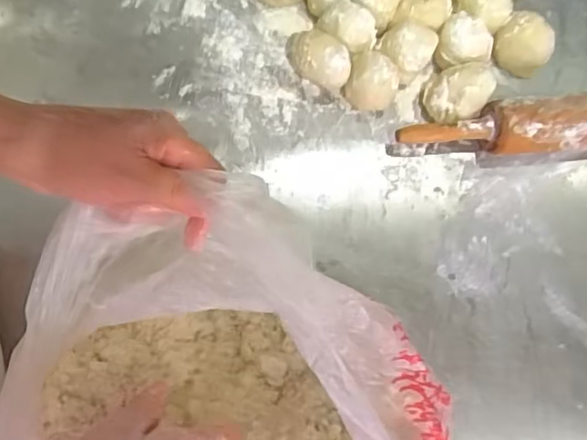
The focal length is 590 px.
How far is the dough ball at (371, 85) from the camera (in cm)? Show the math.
Opposite edges: (371, 49), (371, 113)
True size ~ 6.2 cm
Apparent size = 113 - 49 = 64 px
Depth = focal length * true size / apparent size = 590 * 6.2 / 64 = 57.2 cm
